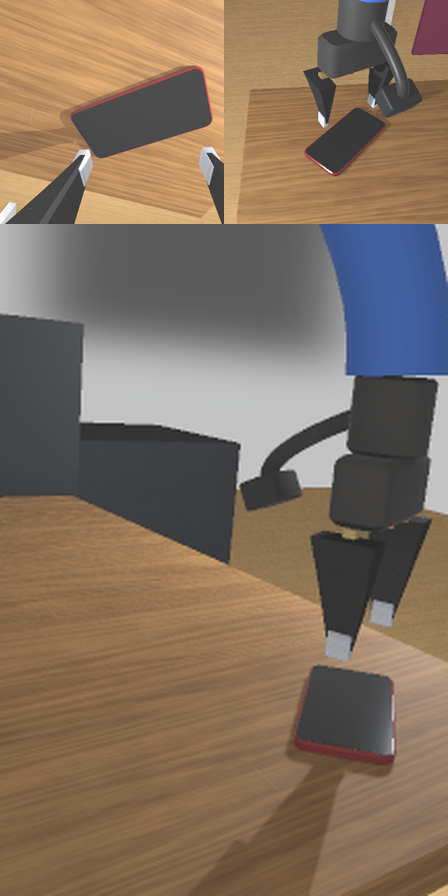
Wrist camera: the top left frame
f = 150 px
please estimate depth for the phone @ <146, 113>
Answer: It's about 158 millimetres away.
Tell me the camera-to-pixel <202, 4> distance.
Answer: Maybe 113 millimetres.
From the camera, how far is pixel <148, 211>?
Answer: 1404 millimetres, roughly.
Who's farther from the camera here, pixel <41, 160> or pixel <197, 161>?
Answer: My answer is pixel <41, 160>.
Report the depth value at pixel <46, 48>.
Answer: I'd estimate 155 millimetres.
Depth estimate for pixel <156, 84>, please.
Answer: About 142 millimetres.
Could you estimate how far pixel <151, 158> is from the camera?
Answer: Its depth is about 195 millimetres.
